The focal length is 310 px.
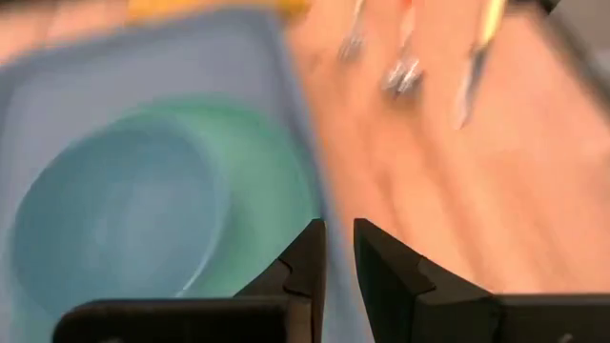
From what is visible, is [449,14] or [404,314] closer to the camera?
[404,314]

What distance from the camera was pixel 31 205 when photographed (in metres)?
0.27

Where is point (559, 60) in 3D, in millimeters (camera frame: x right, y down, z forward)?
(259, -117, 313)

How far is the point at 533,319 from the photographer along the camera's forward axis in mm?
36

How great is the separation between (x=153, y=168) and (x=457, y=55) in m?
0.33

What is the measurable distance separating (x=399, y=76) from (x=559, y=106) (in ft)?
0.50

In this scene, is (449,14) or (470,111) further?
(449,14)

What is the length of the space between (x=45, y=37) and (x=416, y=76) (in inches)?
18.54

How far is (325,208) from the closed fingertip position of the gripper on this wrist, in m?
0.16

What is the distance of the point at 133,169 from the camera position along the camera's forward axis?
292mm

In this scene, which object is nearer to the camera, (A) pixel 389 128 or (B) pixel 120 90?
(A) pixel 389 128

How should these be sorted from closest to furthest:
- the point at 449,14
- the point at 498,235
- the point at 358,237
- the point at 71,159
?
the point at 358,237 < the point at 498,235 < the point at 71,159 < the point at 449,14

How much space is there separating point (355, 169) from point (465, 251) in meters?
0.11

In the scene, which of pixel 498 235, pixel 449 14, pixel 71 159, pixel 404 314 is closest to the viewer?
pixel 404 314

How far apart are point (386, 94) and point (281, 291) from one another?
0.29 m

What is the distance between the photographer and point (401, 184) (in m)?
0.28

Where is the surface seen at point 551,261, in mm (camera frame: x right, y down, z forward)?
(192, 68, 240)

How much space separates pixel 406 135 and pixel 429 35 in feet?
0.43

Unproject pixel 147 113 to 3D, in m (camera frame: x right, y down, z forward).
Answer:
(-0.156, -0.059, 0.298)

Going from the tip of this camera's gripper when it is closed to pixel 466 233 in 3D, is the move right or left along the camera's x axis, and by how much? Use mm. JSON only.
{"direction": "right", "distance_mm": 122}

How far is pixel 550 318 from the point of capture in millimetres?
35

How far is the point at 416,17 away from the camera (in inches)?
13.93

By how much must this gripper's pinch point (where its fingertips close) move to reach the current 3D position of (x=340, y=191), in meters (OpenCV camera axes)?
(0.020, -0.003, 0.171)

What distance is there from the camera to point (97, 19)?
40.4 cm

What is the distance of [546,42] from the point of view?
0.32 m

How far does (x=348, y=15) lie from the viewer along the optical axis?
0.36m

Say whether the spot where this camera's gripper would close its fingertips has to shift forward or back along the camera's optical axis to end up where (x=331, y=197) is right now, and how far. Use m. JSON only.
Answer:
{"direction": "forward", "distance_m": 0.169}
